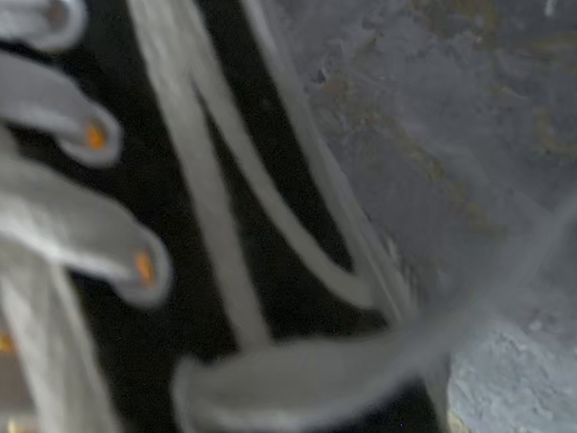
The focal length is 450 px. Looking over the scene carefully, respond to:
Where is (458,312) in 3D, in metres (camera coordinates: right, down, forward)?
(0.051, 0.029, 0.173)

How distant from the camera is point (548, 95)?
16.4cm

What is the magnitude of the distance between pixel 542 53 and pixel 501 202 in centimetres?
4.3

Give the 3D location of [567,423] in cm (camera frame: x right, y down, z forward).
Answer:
(7.9, 5.8, 17.3)

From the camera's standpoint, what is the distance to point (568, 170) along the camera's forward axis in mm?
166

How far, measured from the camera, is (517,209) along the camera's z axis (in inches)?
6.63

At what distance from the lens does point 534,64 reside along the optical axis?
0.537 feet

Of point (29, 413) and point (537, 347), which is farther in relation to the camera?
point (537, 347)

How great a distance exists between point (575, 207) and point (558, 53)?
4.3 centimetres

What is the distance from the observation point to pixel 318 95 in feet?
0.562

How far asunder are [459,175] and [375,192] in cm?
2.5

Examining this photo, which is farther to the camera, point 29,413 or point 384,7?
point 384,7

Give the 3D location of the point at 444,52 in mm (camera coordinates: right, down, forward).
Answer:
(47, -50, 166)

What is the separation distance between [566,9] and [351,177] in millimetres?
74

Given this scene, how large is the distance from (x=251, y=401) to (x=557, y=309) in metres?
0.134

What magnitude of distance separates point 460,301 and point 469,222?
0.080ft

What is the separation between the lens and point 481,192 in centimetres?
16.9

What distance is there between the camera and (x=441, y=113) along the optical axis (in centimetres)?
16.8

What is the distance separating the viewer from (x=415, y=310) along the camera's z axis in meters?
0.174

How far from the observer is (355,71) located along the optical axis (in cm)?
16.9
